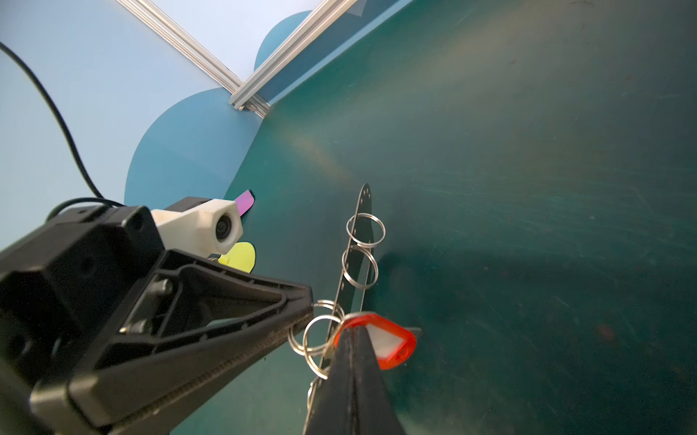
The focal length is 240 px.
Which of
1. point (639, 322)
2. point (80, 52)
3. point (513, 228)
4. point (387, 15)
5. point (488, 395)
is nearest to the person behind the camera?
point (639, 322)

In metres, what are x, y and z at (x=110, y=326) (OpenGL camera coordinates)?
(-0.083, -0.041, -0.084)

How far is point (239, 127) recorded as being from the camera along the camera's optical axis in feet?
2.306

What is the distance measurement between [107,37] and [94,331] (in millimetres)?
727

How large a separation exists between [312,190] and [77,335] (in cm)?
26.4

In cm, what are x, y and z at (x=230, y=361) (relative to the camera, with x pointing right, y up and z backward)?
(-4.5, -5.7, -9.3)

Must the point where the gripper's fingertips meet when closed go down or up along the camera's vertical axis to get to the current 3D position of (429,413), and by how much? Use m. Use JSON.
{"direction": "down", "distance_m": 0.061}

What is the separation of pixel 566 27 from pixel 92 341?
12.80 inches

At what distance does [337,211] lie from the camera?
27.8 cm

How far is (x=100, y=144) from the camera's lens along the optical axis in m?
0.509

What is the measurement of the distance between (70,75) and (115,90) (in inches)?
2.56

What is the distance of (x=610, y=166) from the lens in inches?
5.25

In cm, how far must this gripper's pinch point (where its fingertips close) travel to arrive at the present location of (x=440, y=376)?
8.3

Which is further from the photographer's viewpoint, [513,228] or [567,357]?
[513,228]

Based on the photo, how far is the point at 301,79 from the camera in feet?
2.065

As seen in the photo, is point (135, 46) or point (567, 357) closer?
point (567, 357)

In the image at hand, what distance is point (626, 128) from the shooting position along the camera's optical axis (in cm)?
13.6

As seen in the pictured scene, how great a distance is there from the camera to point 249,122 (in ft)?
2.369

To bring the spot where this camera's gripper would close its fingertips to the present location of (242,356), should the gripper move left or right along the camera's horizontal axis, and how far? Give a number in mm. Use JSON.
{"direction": "left", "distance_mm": 41}

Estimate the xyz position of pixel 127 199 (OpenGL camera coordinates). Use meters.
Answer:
(-0.482, -0.002, -0.528)

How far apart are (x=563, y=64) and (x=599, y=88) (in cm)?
3.5

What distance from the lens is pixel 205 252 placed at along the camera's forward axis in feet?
0.538

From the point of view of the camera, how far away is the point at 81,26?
0.503 m

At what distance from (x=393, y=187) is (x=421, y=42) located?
214 mm

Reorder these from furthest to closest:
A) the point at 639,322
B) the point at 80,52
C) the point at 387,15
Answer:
the point at 80,52, the point at 387,15, the point at 639,322

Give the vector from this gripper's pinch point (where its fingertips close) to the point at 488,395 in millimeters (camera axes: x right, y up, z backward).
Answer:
(70, -42, -29)

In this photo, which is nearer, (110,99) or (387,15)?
(387,15)
